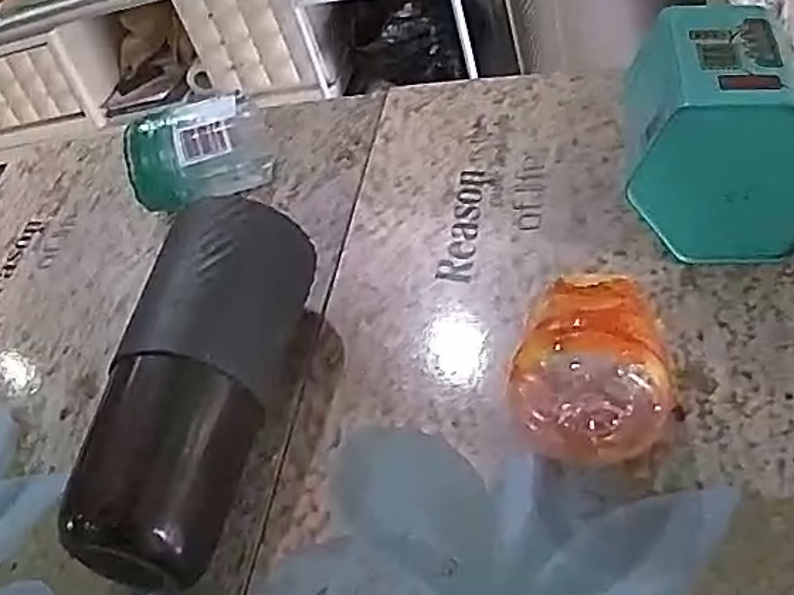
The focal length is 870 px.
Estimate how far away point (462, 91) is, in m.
0.55
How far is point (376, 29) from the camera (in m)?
1.71
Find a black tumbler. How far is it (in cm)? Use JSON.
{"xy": [196, 378], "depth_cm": 36.4}
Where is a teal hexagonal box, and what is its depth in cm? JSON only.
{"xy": [732, 160], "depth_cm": 34.8}
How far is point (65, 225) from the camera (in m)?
0.59
